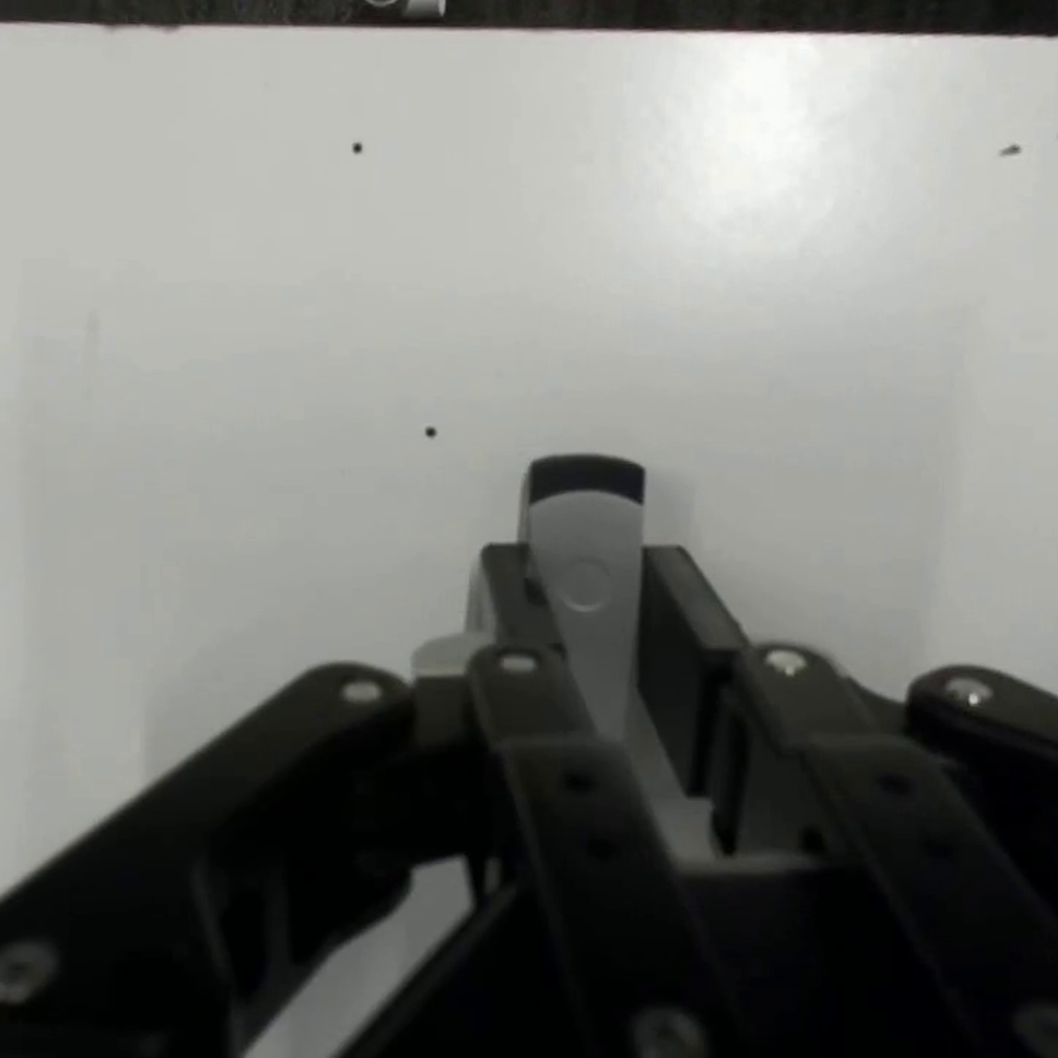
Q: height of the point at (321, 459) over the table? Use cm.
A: 0.0 centimetres
